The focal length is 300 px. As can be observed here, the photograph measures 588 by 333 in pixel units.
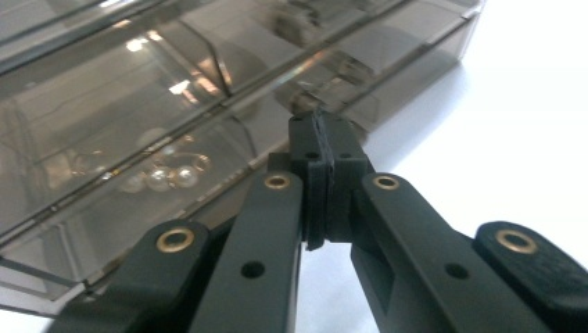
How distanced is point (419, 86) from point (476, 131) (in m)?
0.04

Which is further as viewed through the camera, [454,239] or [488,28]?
[488,28]

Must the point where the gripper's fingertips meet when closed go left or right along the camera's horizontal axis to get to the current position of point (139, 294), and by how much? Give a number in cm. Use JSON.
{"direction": "left", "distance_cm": 3.0}

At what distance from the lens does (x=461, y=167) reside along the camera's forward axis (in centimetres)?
14.8

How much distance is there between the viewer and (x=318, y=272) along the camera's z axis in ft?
0.42

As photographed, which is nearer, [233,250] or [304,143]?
[233,250]

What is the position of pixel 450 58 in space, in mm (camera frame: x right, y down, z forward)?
(93, -64, 178)

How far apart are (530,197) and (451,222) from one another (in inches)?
1.54

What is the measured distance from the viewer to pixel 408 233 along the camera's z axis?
2.45 inches

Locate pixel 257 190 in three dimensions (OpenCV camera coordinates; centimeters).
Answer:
(-0.9, 0.6, 7.6)

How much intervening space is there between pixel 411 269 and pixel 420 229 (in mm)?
11

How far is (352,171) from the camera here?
8.6cm

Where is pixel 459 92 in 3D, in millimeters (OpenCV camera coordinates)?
(97, -43, 175)

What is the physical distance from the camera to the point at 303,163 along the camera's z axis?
0.279 feet

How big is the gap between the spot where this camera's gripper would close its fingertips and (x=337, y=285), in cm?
5.7

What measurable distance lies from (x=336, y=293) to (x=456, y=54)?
0.16 meters

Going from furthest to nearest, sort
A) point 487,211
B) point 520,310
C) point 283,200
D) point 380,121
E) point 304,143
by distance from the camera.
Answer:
point 380,121, point 487,211, point 304,143, point 283,200, point 520,310

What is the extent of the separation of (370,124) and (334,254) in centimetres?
7.0

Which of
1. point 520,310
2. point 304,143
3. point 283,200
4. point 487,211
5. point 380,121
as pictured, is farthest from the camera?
point 380,121

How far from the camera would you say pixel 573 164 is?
14.2cm

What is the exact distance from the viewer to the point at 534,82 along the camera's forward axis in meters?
0.17

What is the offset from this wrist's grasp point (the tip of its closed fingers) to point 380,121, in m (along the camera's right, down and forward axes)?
(0.042, -0.020, 0.056)

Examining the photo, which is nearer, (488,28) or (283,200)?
(283,200)

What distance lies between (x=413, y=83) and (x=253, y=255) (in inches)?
5.71

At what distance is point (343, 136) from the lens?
9.7 cm

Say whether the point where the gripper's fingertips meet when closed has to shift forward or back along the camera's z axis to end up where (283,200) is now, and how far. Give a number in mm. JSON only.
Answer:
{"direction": "back", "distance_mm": 35}

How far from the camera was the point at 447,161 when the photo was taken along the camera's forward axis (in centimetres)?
15.0
